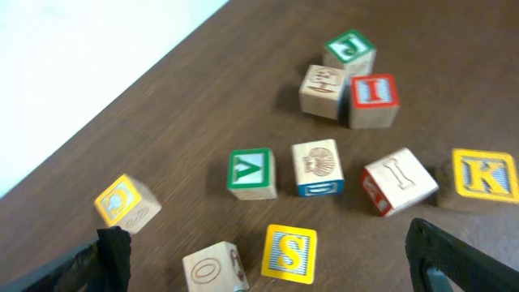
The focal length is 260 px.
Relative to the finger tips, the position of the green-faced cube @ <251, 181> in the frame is higher.
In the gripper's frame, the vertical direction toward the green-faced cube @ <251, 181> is down.
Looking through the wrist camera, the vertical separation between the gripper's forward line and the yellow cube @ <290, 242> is 0.052 meters down.
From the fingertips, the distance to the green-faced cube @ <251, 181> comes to 0.090 meters.
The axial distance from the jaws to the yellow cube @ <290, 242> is 0.048 meters.
